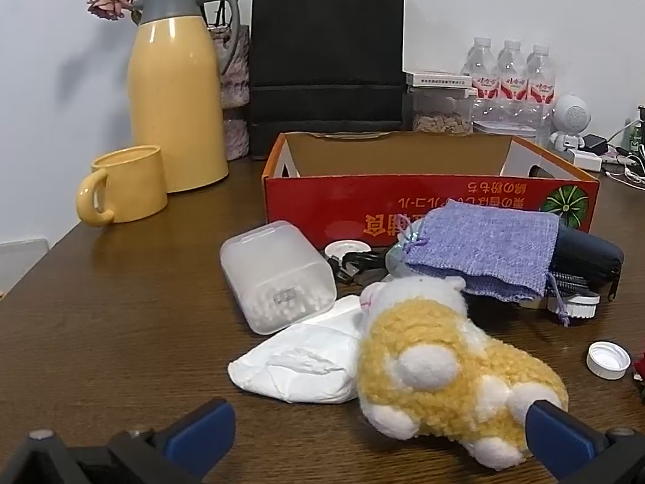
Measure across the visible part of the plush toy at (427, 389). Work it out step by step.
True size ≈ 6.4 cm
Endpoints: (384, 433), (485, 333)
Size in pixels = √((485 − 384)² + (433 − 333)²) = 142 px
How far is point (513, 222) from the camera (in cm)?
31.5
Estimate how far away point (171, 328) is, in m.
0.299
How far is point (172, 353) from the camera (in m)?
0.274
